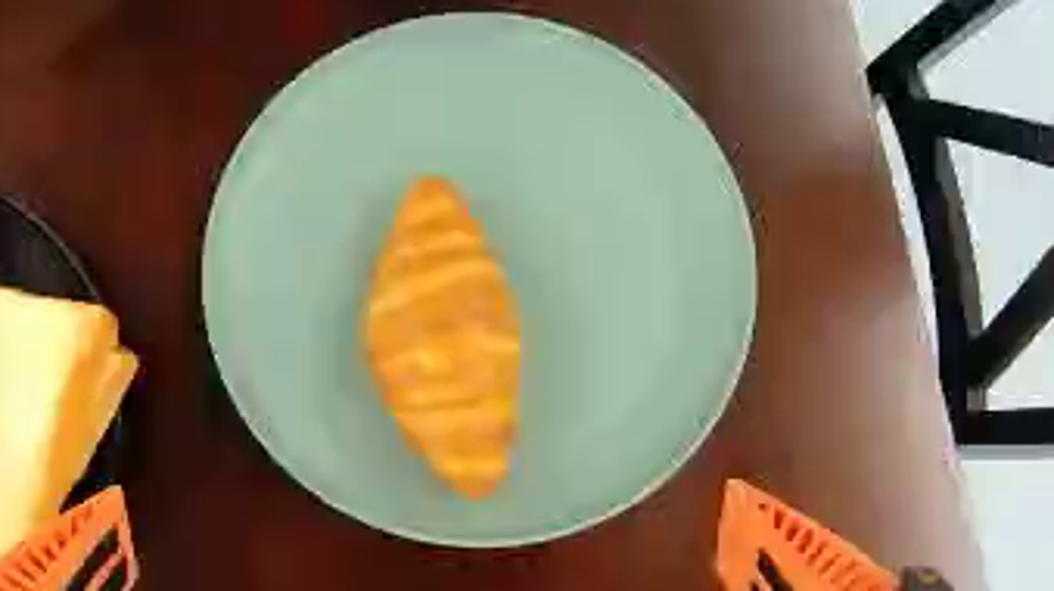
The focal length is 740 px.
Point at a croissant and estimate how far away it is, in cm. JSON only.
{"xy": [439, 325], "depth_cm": 30.9}
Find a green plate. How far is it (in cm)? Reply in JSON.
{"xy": [598, 185], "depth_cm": 36.2}
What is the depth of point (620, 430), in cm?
33.7
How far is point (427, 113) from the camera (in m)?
0.368
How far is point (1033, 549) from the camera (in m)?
1.008
